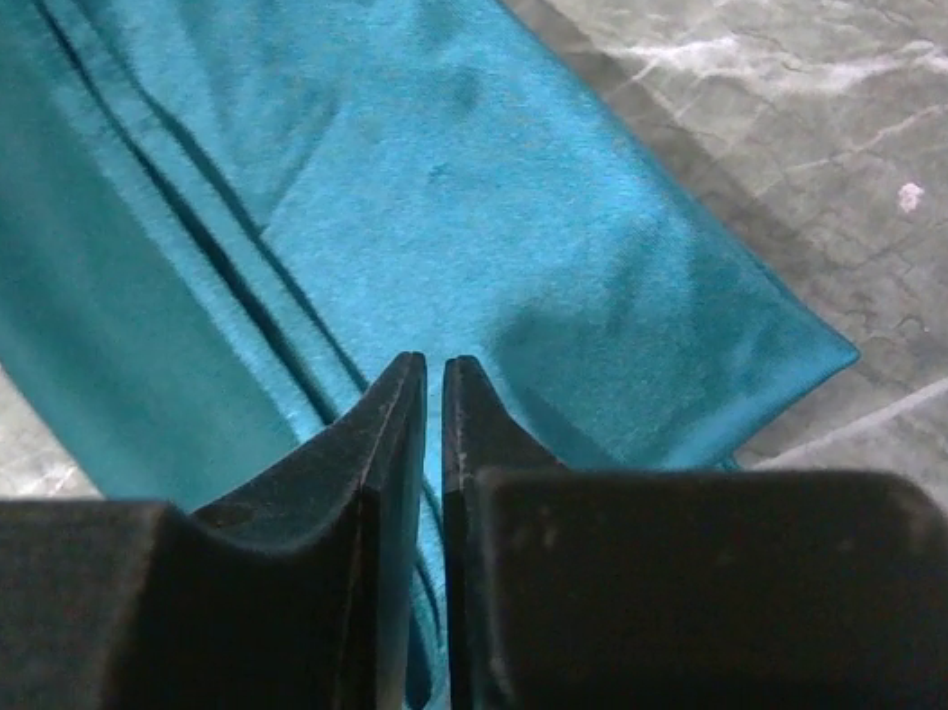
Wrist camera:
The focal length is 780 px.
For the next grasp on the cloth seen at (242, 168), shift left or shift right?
Left.
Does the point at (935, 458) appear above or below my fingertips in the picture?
Below.
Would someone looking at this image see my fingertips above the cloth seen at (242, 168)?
No.
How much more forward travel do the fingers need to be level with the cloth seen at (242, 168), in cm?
About 5.6cm.
